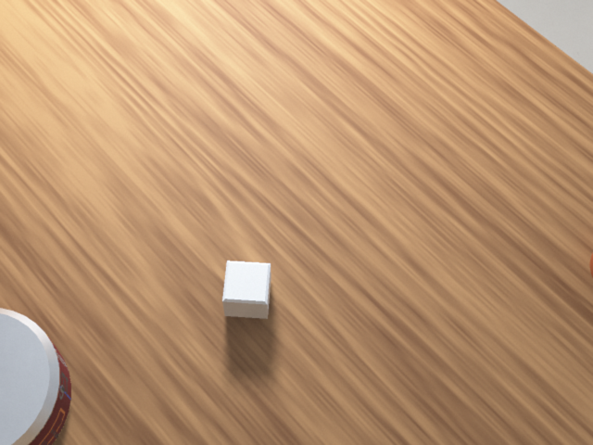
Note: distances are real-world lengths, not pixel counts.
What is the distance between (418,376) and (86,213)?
8.53 inches

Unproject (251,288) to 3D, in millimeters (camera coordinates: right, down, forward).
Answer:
(-24, 36, 444)

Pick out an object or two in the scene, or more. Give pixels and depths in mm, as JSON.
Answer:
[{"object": "cube", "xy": [246, 289], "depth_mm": 444}]

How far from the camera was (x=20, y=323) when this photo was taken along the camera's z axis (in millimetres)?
422

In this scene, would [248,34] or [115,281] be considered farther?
[248,34]

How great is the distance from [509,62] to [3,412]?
379 mm

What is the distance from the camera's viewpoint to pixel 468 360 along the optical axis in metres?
0.453

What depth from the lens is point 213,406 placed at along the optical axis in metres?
0.439

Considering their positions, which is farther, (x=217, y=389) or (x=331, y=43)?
(x=331, y=43)

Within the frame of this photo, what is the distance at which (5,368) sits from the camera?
410mm

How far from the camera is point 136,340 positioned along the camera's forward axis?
1.492ft

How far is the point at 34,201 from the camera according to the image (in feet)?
1.621

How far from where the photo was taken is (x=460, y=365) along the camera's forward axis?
45.2 cm

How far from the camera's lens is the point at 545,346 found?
1.502 ft

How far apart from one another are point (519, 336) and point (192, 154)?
22.4 cm

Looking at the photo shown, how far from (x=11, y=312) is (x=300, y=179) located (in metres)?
0.185

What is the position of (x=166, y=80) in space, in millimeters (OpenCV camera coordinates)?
(-85, -93, 537)

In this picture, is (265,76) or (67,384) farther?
(265,76)
